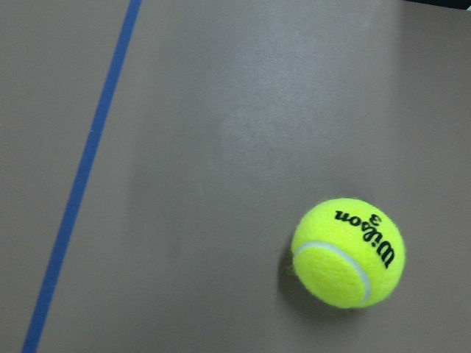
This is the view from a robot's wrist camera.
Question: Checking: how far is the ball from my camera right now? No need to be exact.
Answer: 8 inches

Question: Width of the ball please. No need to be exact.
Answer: 3 inches

